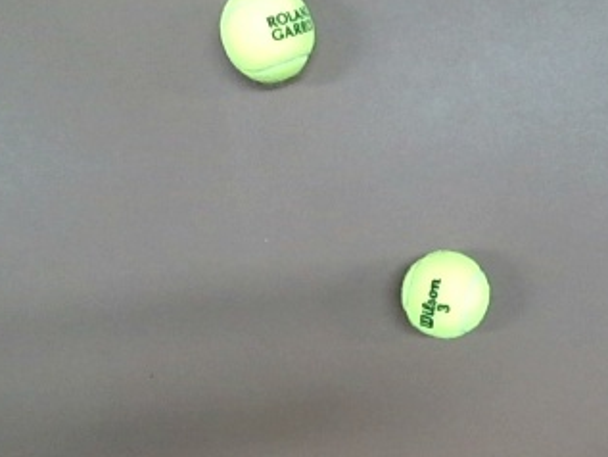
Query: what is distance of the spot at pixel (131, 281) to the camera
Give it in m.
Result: Roughly 0.643 m.
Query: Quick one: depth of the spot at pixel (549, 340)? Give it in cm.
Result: Roughly 59.6 cm.
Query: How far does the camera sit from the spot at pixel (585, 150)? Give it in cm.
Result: Roughly 58.1 cm.
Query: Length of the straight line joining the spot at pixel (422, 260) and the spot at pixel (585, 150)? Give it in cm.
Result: Roughly 16.0 cm.
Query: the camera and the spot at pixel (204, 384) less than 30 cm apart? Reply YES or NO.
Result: NO.
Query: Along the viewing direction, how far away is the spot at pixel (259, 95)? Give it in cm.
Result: Roughly 61.6 cm.
